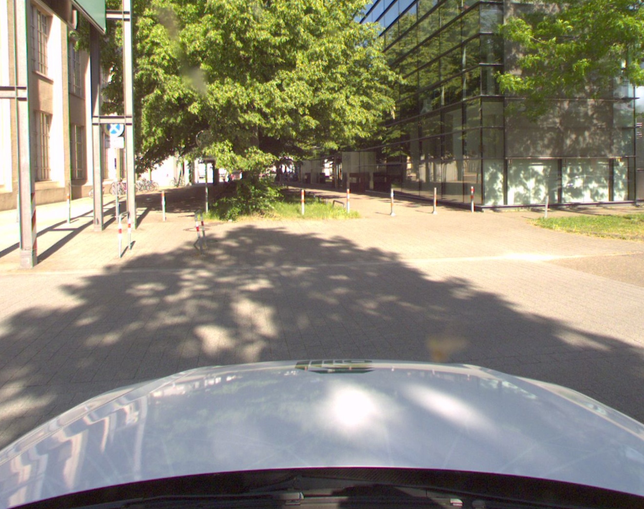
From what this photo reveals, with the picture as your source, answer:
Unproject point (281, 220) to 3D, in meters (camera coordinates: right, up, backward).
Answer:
(-1.27, 1.10, -14.85)

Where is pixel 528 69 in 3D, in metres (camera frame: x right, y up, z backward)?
(6.25, 5.49, -13.40)

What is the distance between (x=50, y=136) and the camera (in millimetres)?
24877

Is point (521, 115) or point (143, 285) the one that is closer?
point (143, 285)

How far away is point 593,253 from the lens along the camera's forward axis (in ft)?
32.6

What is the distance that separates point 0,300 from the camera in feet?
20.3

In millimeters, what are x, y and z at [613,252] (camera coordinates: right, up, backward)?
(6189, 74, -10013)

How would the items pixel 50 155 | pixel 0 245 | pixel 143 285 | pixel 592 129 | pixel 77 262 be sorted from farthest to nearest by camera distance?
pixel 50 155
pixel 592 129
pixel 0 245
pixel 77 262
pixel 143 285

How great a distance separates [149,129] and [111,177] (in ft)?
83.6

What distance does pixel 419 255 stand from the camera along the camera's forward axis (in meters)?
9.67

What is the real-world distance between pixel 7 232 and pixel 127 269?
20.6 feet

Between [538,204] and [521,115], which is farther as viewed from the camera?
[538,204]

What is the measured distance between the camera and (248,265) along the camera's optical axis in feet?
29.3

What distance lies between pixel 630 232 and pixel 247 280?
9.80 m

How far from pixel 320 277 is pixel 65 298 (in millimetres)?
3599

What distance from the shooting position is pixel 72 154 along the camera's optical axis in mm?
29425

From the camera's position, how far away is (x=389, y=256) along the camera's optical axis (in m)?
9.60

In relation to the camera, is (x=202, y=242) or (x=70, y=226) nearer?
(x=202, y=242)

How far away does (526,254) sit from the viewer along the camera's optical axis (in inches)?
389

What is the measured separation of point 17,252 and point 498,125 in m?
17.7

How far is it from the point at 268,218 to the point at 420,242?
5.64 m

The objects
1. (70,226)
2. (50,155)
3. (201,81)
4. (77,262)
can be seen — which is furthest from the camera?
(50,155)

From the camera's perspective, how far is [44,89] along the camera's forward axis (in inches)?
930
